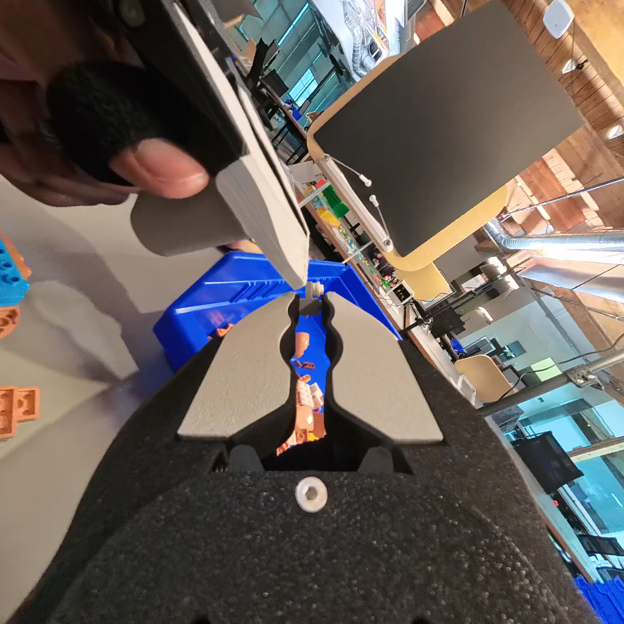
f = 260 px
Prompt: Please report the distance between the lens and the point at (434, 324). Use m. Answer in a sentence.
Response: The depth at the point at (434, 324) is 2.943 meters.

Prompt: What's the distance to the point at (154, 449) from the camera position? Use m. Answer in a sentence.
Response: From the look of it, the point at (154, 449) is 0.060 meters from the camera.

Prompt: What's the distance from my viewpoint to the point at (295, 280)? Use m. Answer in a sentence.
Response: From the viewpoint of this photo, the point at (295, 280) is 0.115 meters away.

